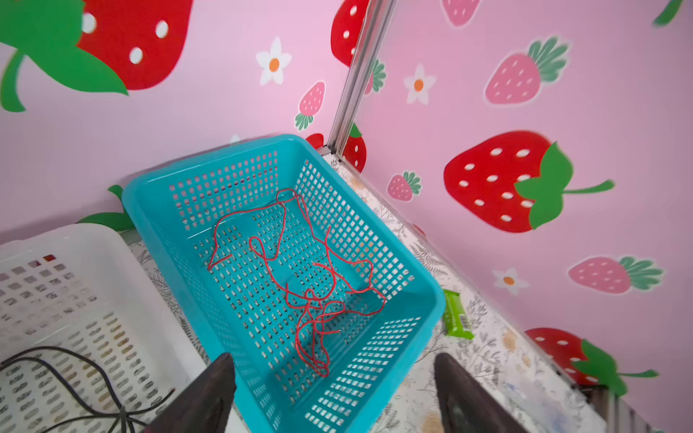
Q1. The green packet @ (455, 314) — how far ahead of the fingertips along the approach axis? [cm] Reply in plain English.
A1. Roughly 24.4 cm ahead of the tips.

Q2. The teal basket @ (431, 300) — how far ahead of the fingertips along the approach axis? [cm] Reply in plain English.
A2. Roughly 18.2 cm ahead of the tips.

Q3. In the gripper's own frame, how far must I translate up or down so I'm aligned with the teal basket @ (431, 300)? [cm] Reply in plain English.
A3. The up/down move of the end effector in its own frame that lines it up with the teal basket @ (431, 300) is 14.0 cm down.

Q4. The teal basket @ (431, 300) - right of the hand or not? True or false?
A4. true

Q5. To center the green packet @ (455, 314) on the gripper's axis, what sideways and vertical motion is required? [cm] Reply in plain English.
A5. Move 20.2 cm to the right and 23.0 cm down.

